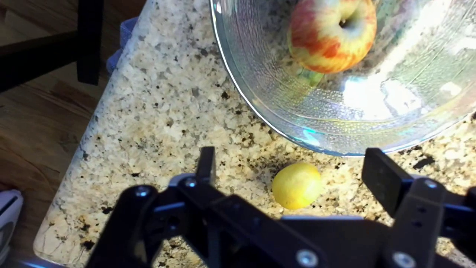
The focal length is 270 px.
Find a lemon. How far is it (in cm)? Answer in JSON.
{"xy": [296, 185], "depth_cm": 34.9}
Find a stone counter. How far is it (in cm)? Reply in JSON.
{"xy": [160, 111], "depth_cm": 34.4}
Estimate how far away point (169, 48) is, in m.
0.313
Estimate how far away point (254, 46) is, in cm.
30.7
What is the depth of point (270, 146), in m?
0.379
